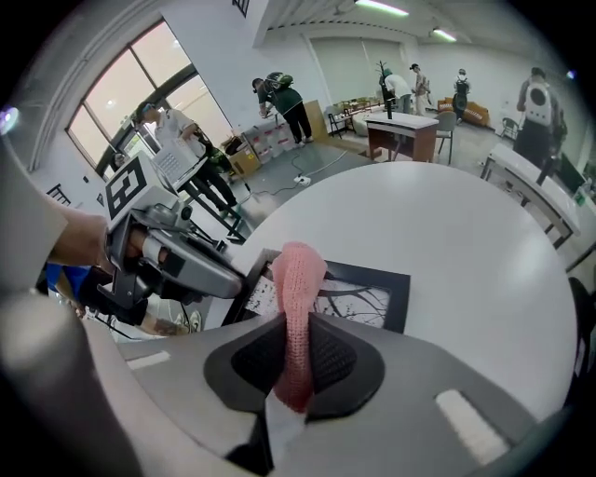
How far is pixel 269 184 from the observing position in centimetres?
196.1

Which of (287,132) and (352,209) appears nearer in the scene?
(352,209)

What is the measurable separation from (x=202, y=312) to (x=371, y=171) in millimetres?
1566

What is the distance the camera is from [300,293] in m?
0.09

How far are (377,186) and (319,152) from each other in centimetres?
233.3

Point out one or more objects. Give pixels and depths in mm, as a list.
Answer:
- pink cloth (298,280): 96 mm

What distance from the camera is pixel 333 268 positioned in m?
0.12

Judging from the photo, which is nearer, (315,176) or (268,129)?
(315,176)

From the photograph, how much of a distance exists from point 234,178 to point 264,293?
3199 millimetres

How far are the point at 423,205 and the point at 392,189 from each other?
0.162 feet

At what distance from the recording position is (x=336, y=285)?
0.12 meters

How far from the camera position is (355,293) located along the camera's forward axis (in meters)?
0.11

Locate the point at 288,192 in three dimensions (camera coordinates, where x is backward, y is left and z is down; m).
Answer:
(-1.638, 0.112, -0.618)

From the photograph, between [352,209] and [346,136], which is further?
[346,136]

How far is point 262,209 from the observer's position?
5.373ft

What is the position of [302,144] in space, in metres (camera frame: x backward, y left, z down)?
(-2.500, -0.096, -1.996)

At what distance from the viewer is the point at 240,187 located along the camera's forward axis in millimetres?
2367

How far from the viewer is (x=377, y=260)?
0.425 feet
